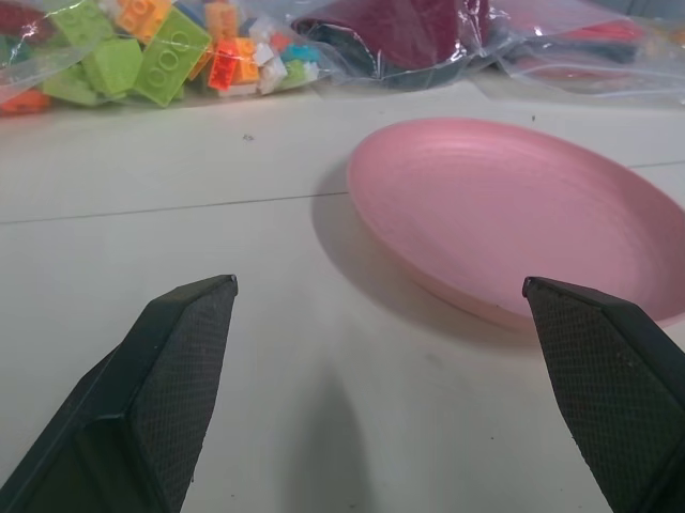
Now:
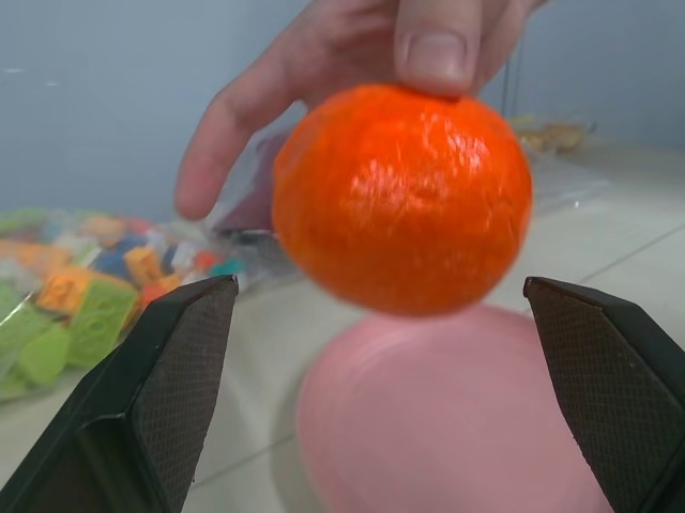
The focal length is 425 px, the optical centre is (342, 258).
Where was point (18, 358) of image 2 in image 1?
[91, 65]
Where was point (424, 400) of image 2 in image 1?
[470, 200]
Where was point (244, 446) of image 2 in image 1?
[287, 187]
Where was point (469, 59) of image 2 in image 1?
out of view
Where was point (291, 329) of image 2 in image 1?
[352, 122]
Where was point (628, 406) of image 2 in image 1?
on the gripper
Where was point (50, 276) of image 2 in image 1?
[131, 2]
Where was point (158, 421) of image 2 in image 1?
on the gripper
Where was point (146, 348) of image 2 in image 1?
on the gripper
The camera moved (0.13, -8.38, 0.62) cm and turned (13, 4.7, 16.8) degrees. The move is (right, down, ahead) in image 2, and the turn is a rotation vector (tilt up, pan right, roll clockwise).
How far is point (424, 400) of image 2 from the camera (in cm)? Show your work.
In image 1: (470, 200)
Lens distortion: small
Without the rotation = (470, 200) rotated by (-13, -4.7, -16.8) degrees = (424, 267)
Disparity in y = 267 - 400 = -133 px
Pixels from centre = 267 - 258 = 9 px
Depth = (focal length * move down - pixels from centre * move ahead) / disparity = (425 * (-8.38) - 9 * 0.62) / (-133) = (-3561.5 - 5.58) / (-133) = -3567.08 / (-133) = 26.8 cm
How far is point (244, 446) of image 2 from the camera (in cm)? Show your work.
In image 1: (287, 187)
Lens distortion: small
Without the rotation = (287, 187) rotated by (-13, -4.7, -16.8) degrees = (248, 307)
Disparity in y = 307 - 446 = -139 px
Pixels from centre = 307 - 258 = 49 px
Depth = (focal length * move down - pixels from centre * move ahead) / disparity = (425 * (-8.38) - 49 * 0.62) / (-139) = (-3561.5 - 30.38) / (-139) = -3591.88 / (-139) = 25.8 cm
